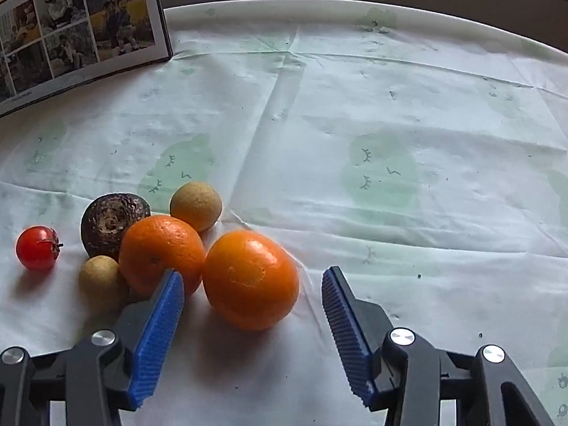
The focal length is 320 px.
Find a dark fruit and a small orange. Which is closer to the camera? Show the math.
Dark fruit: pixel (104, 223), depth ≈ 15.4 cm
Small orange: pixel (251, 280), depth ≈ 11.5 cm
Depths: 11.5 < 15.4
Answer: small orange
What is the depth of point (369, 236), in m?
0.151
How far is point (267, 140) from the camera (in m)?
0.206
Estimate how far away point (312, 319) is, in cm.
12.9
